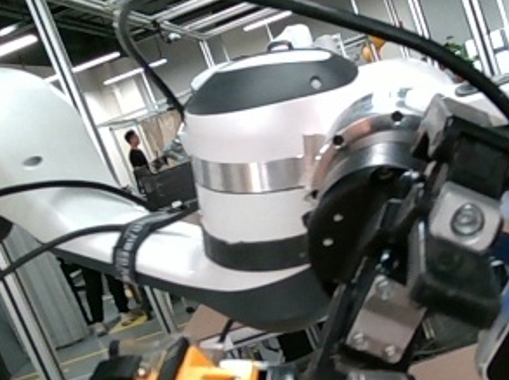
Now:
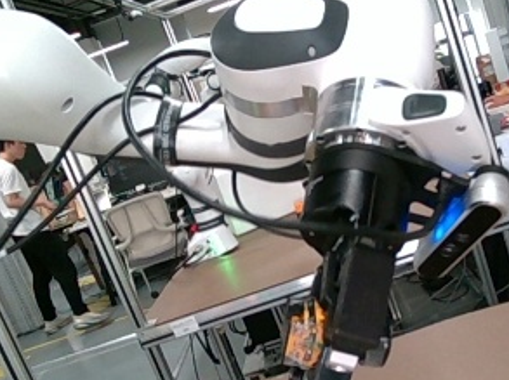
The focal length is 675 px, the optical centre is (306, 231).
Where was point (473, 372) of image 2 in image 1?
out of view
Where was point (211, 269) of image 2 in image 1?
hidden
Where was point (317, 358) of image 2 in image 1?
moved
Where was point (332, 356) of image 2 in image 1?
moved
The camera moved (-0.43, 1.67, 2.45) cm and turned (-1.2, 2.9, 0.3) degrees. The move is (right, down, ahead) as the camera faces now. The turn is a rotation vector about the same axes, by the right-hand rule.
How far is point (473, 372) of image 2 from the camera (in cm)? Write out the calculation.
In image 1: out of view, so can't triangulate
Estimated depth ≈ 115.4 cm
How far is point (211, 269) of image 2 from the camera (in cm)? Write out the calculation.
In image 1: hidden, so can't triangulate
Estimated depth ≈ 253.4 cm
